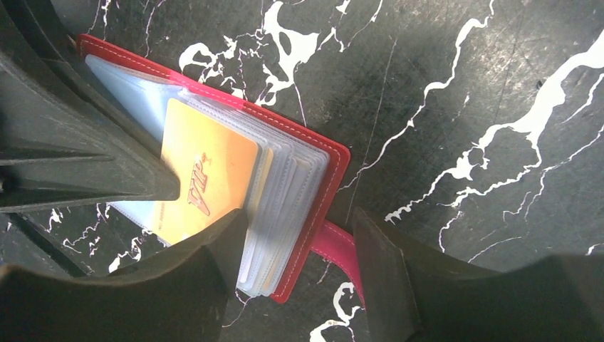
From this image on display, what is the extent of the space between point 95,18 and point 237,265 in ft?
0.505

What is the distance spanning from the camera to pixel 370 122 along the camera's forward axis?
0.136 meters

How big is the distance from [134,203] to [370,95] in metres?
0.147

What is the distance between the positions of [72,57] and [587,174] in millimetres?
227

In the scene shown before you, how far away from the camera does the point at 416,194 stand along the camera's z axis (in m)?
0.140

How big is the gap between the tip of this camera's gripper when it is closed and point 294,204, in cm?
0.5

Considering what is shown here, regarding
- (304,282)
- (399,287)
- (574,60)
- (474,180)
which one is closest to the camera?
(399,287)

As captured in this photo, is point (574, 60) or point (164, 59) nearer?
point (574, 60)

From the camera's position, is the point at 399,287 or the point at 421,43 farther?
the point at 421,43

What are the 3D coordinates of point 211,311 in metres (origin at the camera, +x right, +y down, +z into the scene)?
(-0.027, 0.041, 0.092)

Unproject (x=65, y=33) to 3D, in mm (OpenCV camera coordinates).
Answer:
(-115, -68, 148)

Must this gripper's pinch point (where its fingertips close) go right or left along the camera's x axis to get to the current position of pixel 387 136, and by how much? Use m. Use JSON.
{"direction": "right", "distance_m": 0.039}

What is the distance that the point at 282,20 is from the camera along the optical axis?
0.134 metres

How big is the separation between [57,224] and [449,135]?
291 mm

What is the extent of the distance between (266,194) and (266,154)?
20mm

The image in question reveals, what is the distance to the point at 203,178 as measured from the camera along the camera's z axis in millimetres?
154

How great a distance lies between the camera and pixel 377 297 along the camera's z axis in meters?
0.100

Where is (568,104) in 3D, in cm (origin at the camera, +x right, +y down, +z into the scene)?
(9.6, -2.5, 11.0)

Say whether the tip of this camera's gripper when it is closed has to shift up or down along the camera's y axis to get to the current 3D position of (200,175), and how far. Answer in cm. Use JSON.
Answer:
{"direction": "up", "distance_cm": 1.8}

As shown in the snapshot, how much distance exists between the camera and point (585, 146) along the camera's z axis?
113 mm

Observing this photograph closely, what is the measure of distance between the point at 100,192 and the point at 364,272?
0.133m

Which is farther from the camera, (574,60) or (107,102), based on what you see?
(107,102)

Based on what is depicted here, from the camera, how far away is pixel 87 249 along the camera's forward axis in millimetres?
244

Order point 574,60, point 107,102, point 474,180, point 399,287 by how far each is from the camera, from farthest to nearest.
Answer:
point 107,102 > point 474,180 > point 574,60 > point 399,287

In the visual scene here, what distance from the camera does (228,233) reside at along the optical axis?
0.373ft

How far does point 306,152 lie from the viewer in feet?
0.458

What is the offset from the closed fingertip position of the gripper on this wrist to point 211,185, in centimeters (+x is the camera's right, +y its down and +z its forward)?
(-4.3, -1.3, 0.4)
